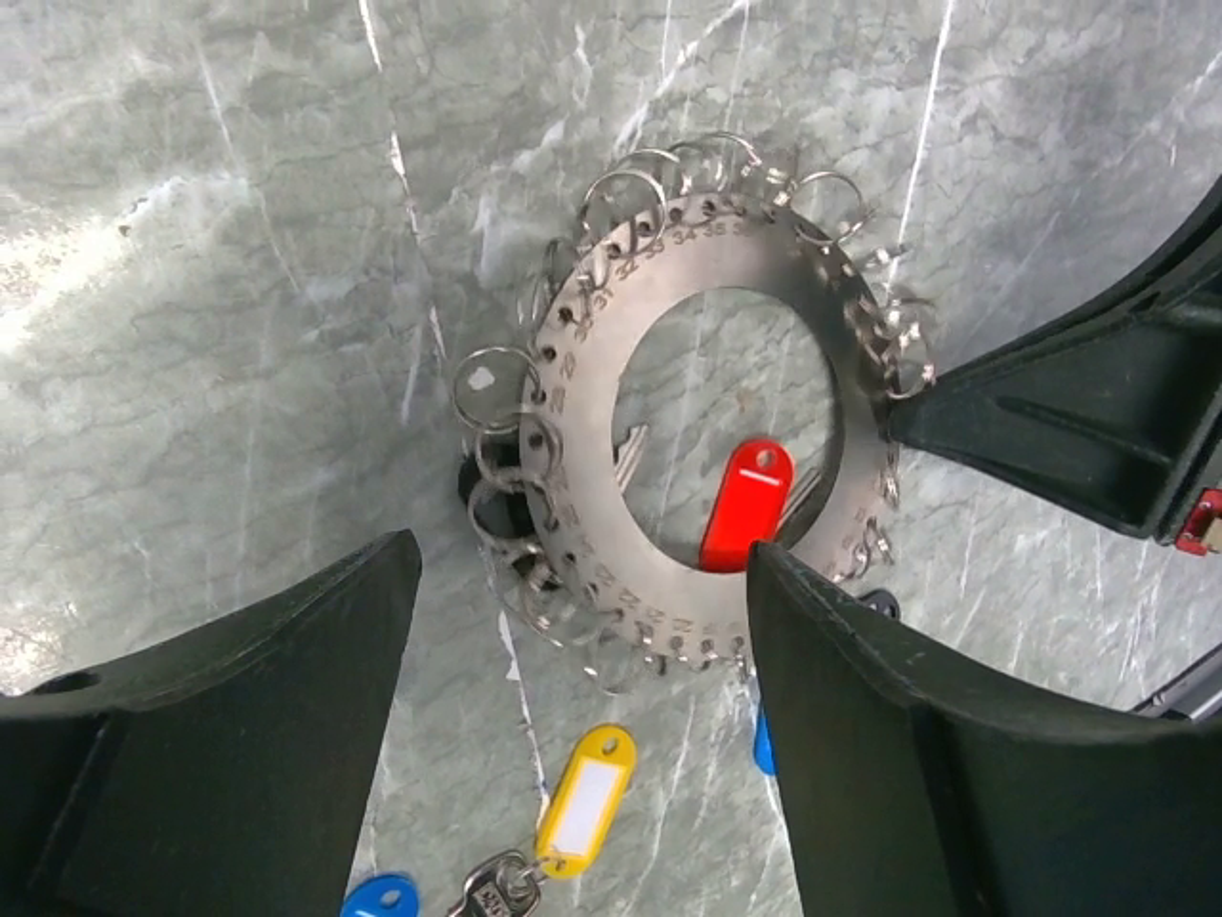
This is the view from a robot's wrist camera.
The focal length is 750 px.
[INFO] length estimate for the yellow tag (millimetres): 50
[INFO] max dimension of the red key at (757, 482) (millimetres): 45
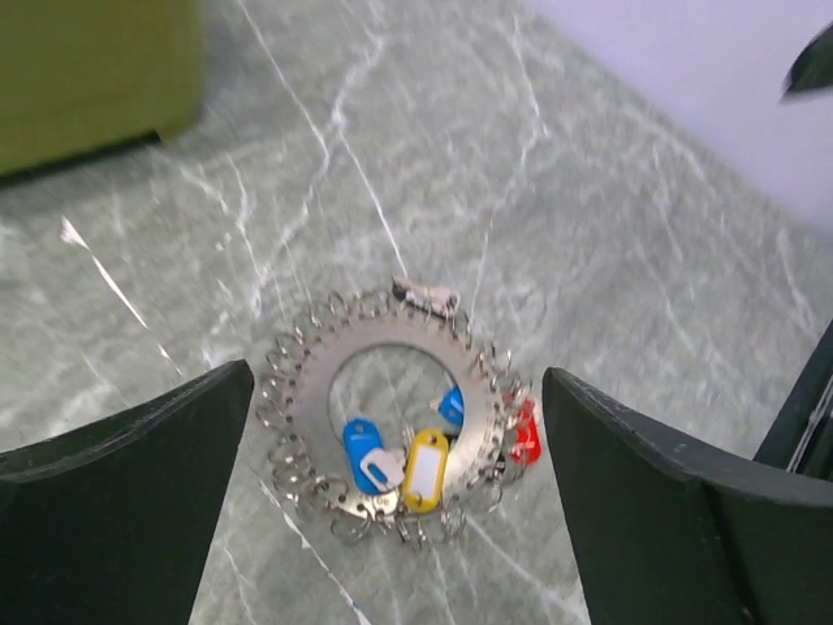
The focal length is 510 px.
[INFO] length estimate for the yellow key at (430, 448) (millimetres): 49
